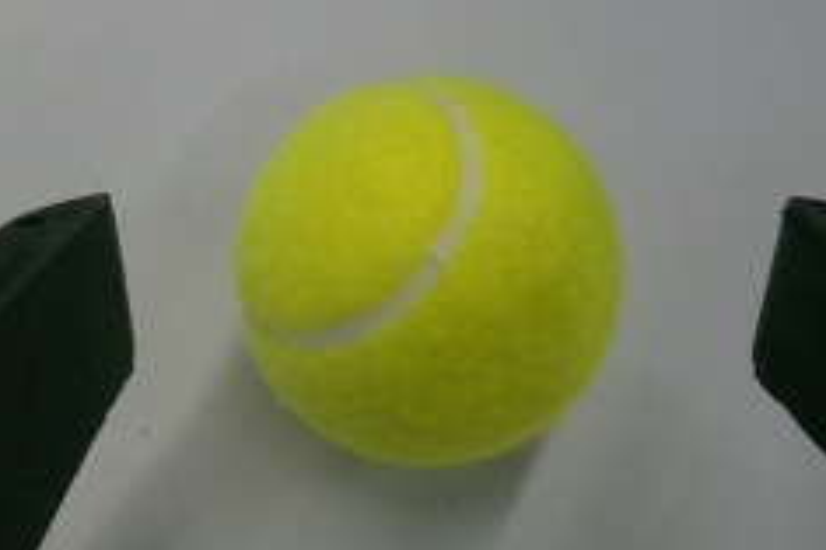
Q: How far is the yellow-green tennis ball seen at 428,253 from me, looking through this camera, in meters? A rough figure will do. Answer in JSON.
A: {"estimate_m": 0.10}
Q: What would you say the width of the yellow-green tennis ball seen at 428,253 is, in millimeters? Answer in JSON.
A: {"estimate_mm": 60}
